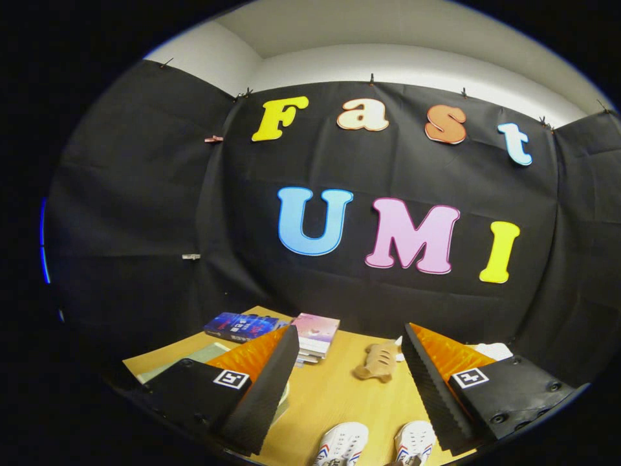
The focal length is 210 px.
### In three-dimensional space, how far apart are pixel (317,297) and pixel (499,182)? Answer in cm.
A string stretched from pixel (317,297) to pixel (499,182) would measure 104 centimetres.

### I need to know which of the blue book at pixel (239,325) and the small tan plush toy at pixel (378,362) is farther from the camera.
As for the blue book at pixel (239,325) and the small tan plush toy at pixel (378,362), the farther away is the blue book.

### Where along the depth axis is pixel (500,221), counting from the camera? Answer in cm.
Pixel (500,221) has a depth from the camera of 64 centimetres.

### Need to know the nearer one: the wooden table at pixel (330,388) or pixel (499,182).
The wooden table at pixel (330,388) and pixel (499,182) differ in depth, and the closer of them is the wooden table at pixel (330,388).

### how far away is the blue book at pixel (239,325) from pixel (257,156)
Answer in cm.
distance from pixel (257,156) to the blue book at pixel (239,325) is roughly 97 centimetres

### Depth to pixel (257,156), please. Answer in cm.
The photo places pixel (257,156) at a depth of 111 centimetres.

